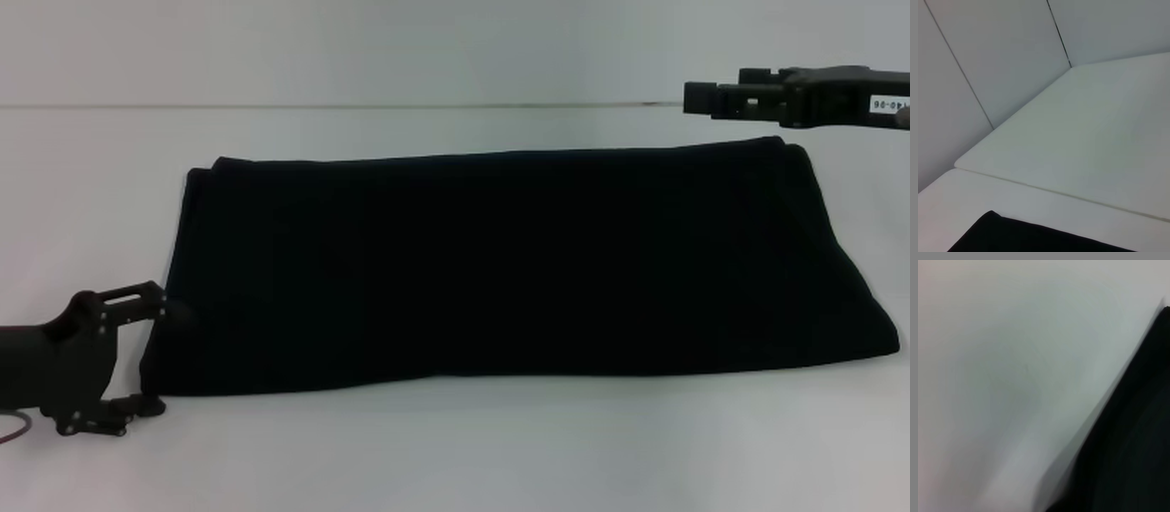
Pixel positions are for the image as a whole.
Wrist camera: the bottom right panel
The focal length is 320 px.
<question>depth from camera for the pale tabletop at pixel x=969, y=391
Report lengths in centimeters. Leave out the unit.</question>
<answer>12.0</answer>
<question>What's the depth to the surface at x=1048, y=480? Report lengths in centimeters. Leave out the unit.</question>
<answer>17.2</answer>
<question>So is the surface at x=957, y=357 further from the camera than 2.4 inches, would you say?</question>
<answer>yes</answer>
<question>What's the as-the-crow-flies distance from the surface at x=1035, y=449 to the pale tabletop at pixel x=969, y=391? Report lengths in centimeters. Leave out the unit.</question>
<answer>5.5</answer>
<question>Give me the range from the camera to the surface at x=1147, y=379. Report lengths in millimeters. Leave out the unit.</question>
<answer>233</answer>
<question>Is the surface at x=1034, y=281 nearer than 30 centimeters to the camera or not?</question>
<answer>yes</answer>
